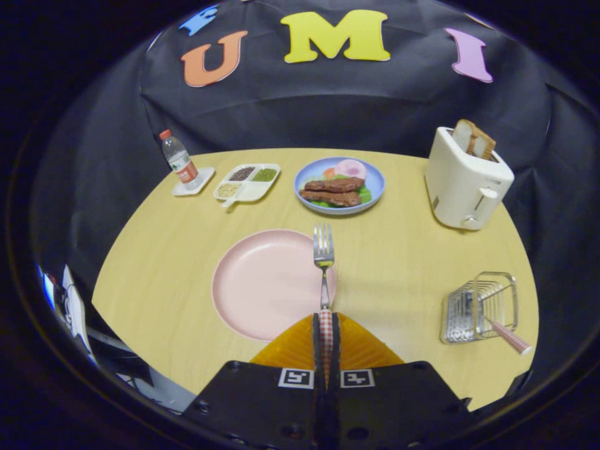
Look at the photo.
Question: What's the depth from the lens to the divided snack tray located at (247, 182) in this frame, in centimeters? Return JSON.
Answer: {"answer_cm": 50.5}

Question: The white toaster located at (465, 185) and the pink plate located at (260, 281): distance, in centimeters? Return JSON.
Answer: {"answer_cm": 39.6}

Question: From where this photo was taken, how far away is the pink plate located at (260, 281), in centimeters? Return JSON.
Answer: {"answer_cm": 31.6}

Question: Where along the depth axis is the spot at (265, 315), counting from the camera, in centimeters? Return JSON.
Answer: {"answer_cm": 27.1}

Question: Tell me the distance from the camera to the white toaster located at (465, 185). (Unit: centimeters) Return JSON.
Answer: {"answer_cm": 24.8}

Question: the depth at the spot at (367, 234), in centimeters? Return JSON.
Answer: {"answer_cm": 35.8}

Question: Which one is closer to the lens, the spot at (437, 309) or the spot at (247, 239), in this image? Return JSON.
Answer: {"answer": "spot at (437, 309)"}

